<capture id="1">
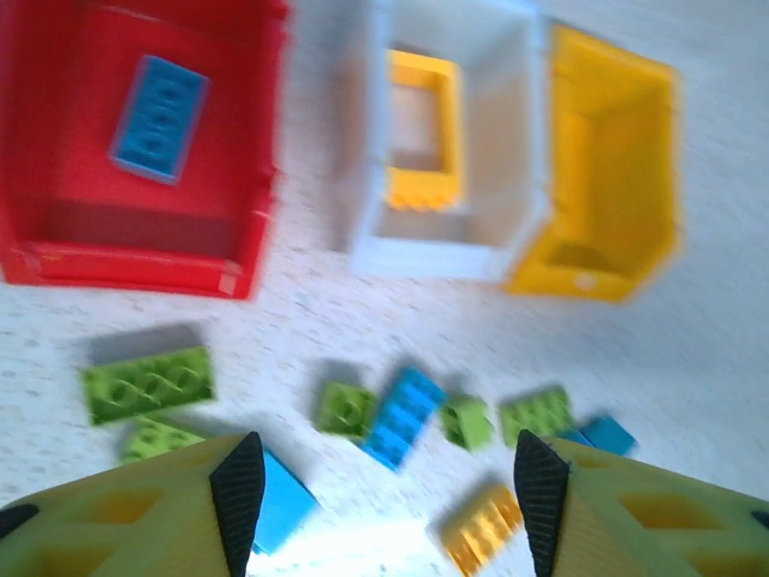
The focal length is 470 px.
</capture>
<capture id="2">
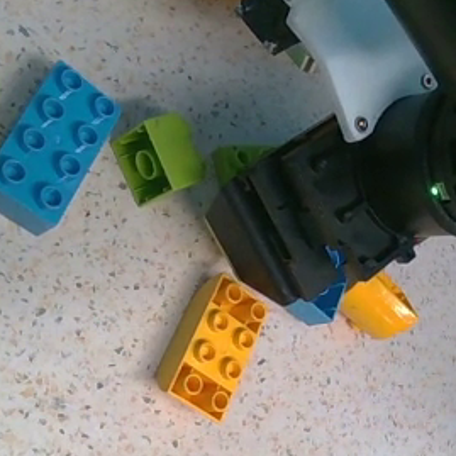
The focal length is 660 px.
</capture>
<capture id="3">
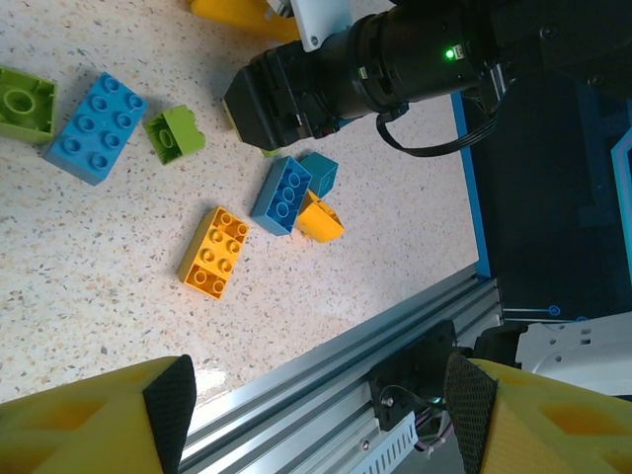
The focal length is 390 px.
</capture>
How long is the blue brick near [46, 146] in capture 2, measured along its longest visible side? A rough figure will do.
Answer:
It comes to about 66 mm.
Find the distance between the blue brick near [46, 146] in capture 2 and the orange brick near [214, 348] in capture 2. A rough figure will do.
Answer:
I get 108 mm.
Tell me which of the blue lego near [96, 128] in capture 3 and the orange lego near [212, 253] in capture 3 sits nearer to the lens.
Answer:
The blue lego is nearer the lens.
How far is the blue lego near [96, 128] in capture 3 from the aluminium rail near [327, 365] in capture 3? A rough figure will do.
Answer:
approx 285 mm
